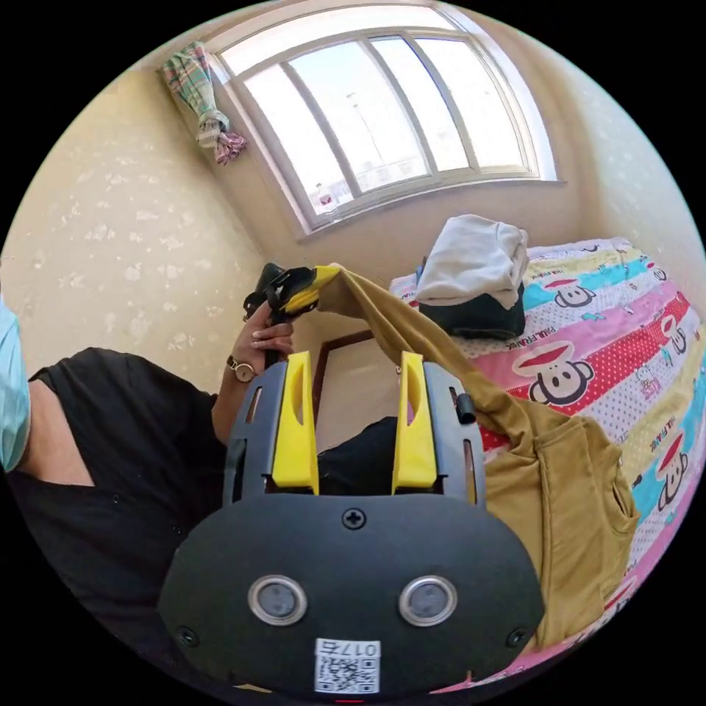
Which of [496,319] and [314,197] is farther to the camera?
[314,197]

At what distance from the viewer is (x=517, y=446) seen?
23.4 cm

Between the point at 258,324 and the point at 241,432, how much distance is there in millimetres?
226

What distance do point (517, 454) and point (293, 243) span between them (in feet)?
3.957

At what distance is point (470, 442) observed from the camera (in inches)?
2.62

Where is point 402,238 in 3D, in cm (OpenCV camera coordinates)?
(27.6, -64.1, 97.0)

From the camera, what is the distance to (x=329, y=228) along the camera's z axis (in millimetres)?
954

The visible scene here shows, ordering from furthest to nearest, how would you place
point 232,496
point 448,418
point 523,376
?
point 523,376 → point 448,418 → point 232,496

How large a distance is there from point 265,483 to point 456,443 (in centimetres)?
6.8

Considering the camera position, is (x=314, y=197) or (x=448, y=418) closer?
(x=448, y=418)

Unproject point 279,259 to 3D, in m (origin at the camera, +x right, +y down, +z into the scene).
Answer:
(-0.399, -0.549, 1.028)

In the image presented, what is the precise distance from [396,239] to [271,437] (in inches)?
45.53

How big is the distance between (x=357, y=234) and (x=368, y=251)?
11.1 centimetres

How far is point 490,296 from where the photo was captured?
0.349m

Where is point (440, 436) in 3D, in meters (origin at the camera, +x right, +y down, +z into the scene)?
(0.033, 0.029, 0.069)

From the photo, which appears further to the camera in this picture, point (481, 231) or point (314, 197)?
point (314, 197)

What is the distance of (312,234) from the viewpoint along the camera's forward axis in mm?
965

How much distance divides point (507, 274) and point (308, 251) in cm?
100.4

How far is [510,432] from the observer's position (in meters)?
0.243

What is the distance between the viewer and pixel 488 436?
0.880 ft

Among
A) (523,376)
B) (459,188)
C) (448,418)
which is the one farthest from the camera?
(459,188)

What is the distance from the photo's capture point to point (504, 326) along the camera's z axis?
36.8 cm

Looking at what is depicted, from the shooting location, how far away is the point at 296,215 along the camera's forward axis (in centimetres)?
87.9
